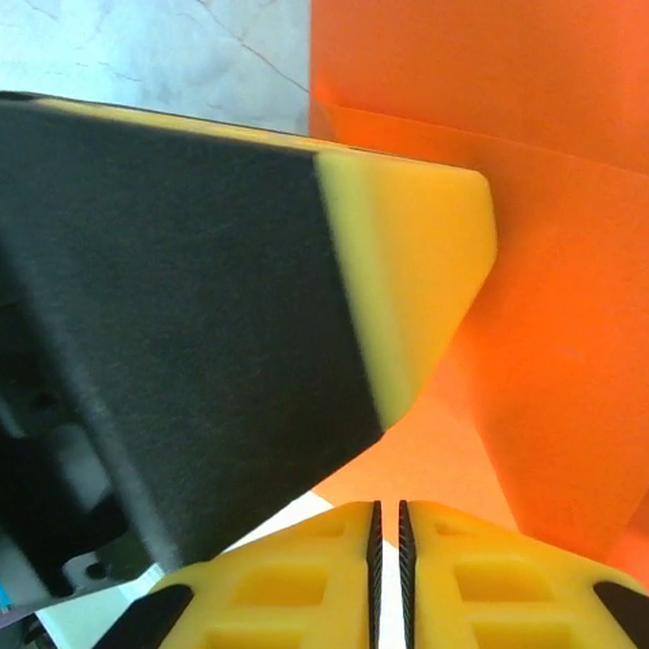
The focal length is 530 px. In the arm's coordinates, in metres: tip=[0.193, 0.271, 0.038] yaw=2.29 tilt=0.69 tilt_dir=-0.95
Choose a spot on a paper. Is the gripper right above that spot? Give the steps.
Paper: at (632, 337)
Where the gripper would land: (480, 445)
Gap right in the picture ≈ 0.027 m
Gap up in the picture ≈ 0.034 m
Picture right, in the arm's axes = (cos(yaw), sin(yaw)) = (cos(2.29), sin(2.29)) = (-0.659, 0.752)
Picture up, in the arm's axes = (-sin(yaw), cos(yaw)) = (-0.752, -0.659)
Move = gap right × picture right + gap up × picture up = 0.027 × (-0.659, 0.752) + 0.034 × (-0.752, -0.659) = (-0.043, -0.002) m
Goal = tip + move = (0.193, 0.271) + (-0.043, -0.002) = (0.150, 0.269) m
Distance to move = √((-0.043)² + (-0.002)²) = 0.043 m
Lined up (within 0.02 m)? 0.043 ≥ 0.02, so no
